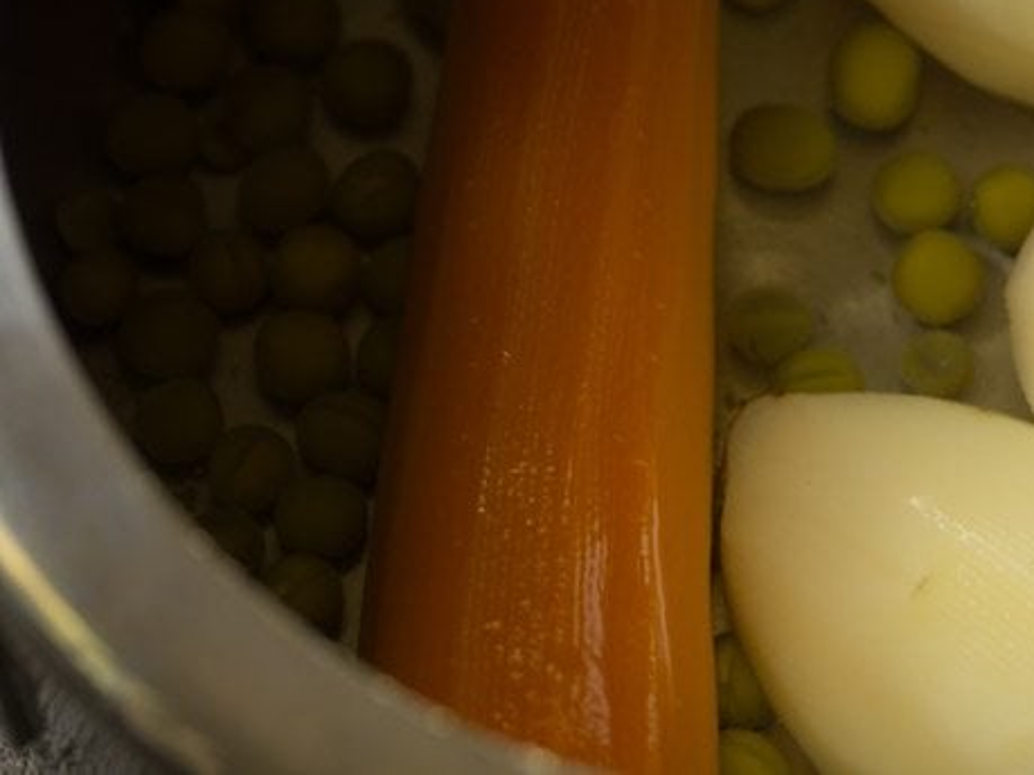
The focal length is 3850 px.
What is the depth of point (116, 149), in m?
0.374
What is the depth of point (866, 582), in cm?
34.2
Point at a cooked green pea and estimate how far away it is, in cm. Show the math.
Pixel: (782, 149)
Edge pixels: (728, 143), (836, 154)
Span in pixels = √((836 − 728)² + (154 − 143)²) = 109 px
Physical span ≈ 1.1 cm
Depth = focal length × physical span ÷ span in pixels = 3850 × 1.1 ÷ 109 = 38.9 cm
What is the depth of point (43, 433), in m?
0.287
